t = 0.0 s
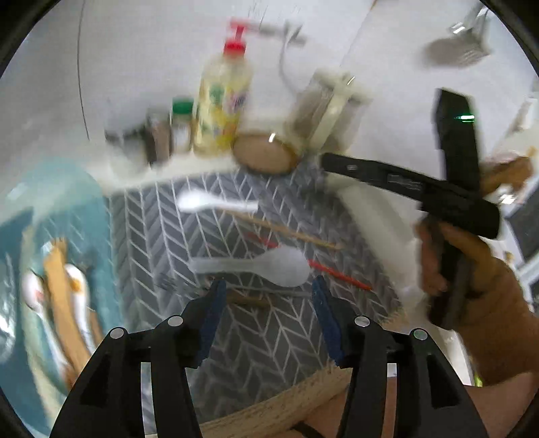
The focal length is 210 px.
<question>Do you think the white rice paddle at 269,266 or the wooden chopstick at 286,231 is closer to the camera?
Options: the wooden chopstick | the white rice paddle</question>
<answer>the white rice paddle</answer>
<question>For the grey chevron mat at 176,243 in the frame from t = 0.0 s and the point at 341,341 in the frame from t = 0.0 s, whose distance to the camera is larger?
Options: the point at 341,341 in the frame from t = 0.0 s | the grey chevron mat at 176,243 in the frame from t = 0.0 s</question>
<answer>the grey chevron mat at 176,243 in the frame from t = 0.0 s</answer>
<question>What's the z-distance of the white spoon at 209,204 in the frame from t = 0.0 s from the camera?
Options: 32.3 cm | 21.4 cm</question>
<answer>32.3 cm</answer>
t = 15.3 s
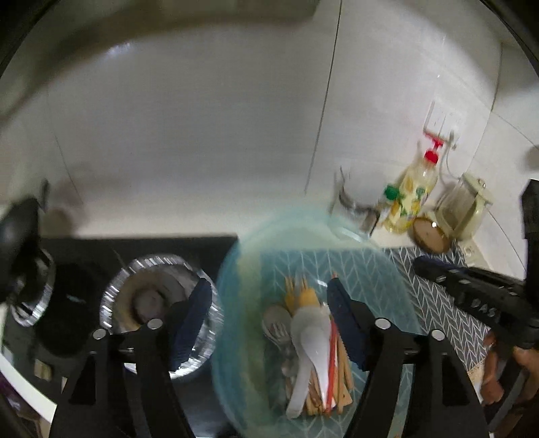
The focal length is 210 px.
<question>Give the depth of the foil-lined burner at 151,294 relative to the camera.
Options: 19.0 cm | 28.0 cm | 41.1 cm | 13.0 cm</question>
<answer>28.0 cm</answer>
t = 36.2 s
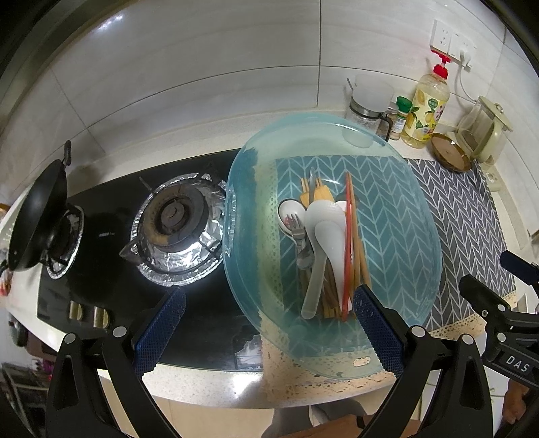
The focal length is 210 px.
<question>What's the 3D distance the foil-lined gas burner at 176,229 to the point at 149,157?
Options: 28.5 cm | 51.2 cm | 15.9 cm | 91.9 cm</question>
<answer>28.5 cm</answer>
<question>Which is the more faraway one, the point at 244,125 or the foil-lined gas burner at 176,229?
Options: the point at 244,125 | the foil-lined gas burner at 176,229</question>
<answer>the point at 244,125</answer>
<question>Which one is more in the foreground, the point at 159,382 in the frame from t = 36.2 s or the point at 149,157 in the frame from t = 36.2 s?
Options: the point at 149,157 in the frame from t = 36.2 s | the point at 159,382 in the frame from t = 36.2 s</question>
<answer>the point at 159,382 in the frame from t = 36.2 s</answer>
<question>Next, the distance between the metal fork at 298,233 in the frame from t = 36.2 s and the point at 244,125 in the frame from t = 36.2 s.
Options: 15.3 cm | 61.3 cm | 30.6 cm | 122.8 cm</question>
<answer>30.6 cm</answer>
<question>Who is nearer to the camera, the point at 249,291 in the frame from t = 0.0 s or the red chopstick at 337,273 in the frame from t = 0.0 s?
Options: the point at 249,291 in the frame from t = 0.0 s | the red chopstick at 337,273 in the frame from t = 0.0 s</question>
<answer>the point at 249,291 in the frame from t = 0.0 s</answer>
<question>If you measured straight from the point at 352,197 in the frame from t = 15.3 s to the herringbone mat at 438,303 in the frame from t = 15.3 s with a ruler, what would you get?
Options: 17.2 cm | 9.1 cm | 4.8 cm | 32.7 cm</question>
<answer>32.7 cm</answer>
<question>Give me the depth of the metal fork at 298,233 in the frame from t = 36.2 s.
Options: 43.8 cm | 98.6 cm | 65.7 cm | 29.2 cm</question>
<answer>29.2 cm</answer>
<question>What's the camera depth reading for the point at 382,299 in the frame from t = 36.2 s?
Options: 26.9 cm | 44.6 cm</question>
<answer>26.9 cm</answer>
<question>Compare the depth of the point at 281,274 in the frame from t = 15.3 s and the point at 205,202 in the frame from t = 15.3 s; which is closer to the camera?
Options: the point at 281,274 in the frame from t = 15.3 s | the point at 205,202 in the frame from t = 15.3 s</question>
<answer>the point at 281,274 in the frame from t = 15.3 s</answer>
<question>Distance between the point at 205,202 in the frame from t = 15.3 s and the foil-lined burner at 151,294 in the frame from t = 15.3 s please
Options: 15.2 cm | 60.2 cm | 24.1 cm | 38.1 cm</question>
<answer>24.1 cm</answer>
